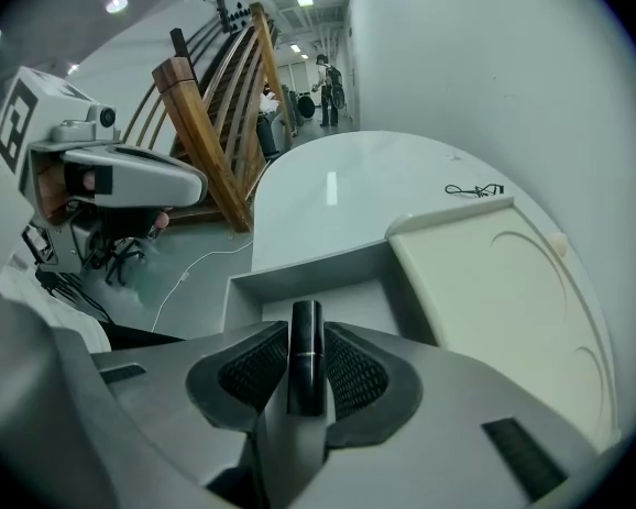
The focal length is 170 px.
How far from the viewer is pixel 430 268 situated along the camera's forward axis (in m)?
0.089

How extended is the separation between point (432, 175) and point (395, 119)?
1186mm

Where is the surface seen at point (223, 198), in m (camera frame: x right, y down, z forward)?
(-0.700, -0.417, 1.088)

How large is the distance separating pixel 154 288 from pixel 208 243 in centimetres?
72.0

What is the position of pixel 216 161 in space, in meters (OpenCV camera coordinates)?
(-0.650, -0.601, 0.864)

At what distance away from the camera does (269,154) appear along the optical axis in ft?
6.782

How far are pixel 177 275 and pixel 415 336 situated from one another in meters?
1.774

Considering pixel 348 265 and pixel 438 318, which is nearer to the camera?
pixel 438 318

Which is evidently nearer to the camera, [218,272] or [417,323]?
[417,323]

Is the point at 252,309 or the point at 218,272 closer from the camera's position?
the point at 252,309

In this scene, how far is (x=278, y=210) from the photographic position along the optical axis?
0.840 feet

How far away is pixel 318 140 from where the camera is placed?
1.459ft

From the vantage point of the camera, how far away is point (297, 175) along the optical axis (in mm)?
321

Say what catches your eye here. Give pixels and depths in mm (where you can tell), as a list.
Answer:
- wooden rack [212,120]
- black lipstick tube [305,351]
- open box [337,289]: 159 mm

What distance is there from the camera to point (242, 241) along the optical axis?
136.8 centimetres

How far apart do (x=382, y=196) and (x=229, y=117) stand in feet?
6.159

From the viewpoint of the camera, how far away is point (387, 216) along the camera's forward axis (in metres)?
0.218

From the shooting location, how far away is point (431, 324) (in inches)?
2.95
